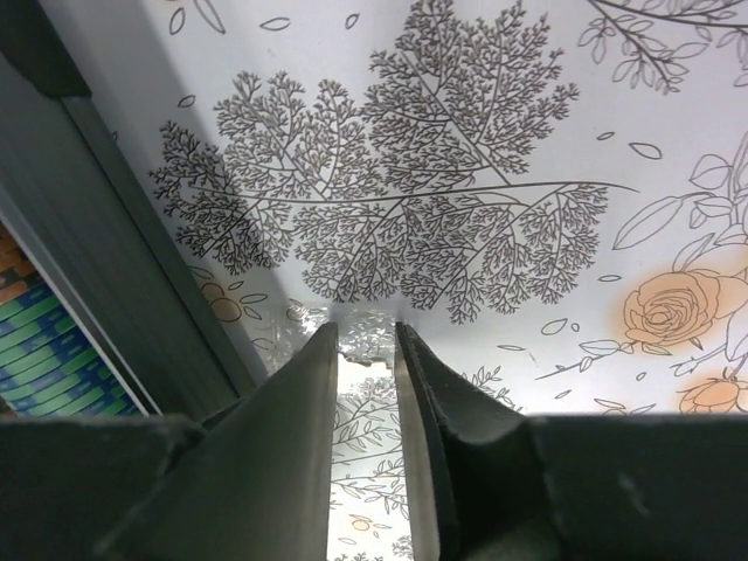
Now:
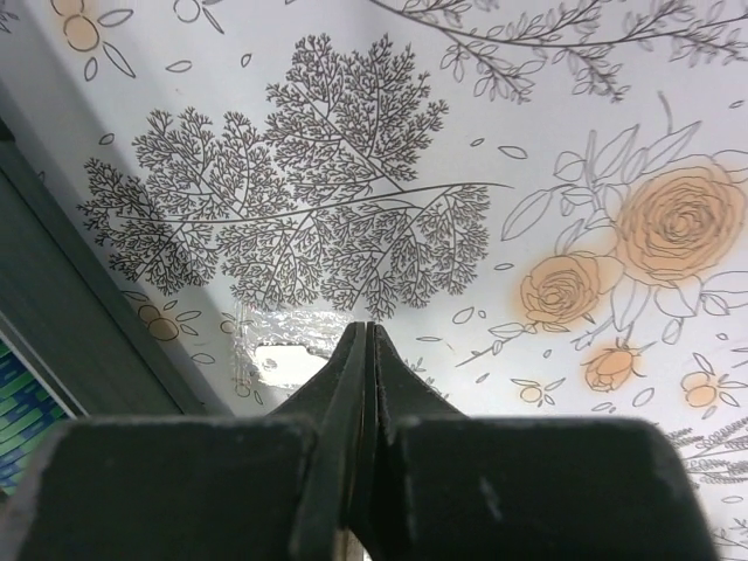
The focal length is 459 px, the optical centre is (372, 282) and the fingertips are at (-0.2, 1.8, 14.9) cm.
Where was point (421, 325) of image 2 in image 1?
[505, 333]
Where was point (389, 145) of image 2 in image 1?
[502, 131]
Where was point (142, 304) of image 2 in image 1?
[206, 281]
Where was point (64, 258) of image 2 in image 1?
[135, 230]
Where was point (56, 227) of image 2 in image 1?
[129, 195]
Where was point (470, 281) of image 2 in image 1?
[568, 290]
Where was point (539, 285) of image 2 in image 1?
[646, 302]
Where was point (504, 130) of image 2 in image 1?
[640, 124]
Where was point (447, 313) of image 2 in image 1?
[536, 323]
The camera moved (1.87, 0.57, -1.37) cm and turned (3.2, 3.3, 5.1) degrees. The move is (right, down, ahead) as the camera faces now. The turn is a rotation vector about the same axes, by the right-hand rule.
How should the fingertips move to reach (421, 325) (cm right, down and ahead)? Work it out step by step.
In image 1: (505, 333)
Lens distortion: small
With the camera's turn undone = (505, 333) rotated by (-3.2, -3.3, -5.1) degrees = (483, 347)
Parallax in x = 483 - 421 = 62 px
Pixels from centre = 483 - 372 = 111 px
Depth = (focal length · move right - pixels from centre · move ahead) / parallax = (459 · 1.87 - 111 · (-1.37)) / 62 = (858.33 - (-152.07)) / 62 = 1010.4 / 62 = 16.3 cm
Right of the camera = (x - centre x) · depth / focal length = (421 - 372) · 16.3 / 459 = 1.7 cm
Down from the camera = (y - centre y) · depth / focal length = (325 - 282) · 16.3 / 459 = 1.5 cm
From the fingertips = (right, down, depth) - fingertips = (1.7, 1.5, 16.3) - (-0.2, 1.8, 14.9) = (1.9, -0.3, 1.4) cm
Is that point where the fingertips would close? maybe
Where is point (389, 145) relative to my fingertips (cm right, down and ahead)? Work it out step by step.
In image 1: (502, 131)
Lens distortion: small
With the camera's turn undone = (502, 131) rotated by (-3.2, -3.3, -5.1) degrees = (460, 151)
Parallax in x = 460 - 389 = 71 px
Pixels from centre = 460 - 372 = 88 px
Depth = (focal length · move right - pixels from centre · move ahead) / parallax = (459 · 1.87 - 88 · (-1.37)) / 71 = (858.33 - (-120.56)) / 71 = 978.89 / 71 = 13.8 cm
Right of the camera = (x - centre x) · depth / focal length = (389 - 372) · 13.8 / 459 = 0.5 cm
Down from the camera = (y - centre y) · depth / focal length = (145 - 282) · 13.8 / 459 = -4.1 cm
From the fingertips = (right, down, depth) - fingertips = (0.5, -4.1, 13.8) - (-0.2, 1.8, 14.9) = (0.7, -5.9, -1.1) cm
Is that point where the fingertips would close? no
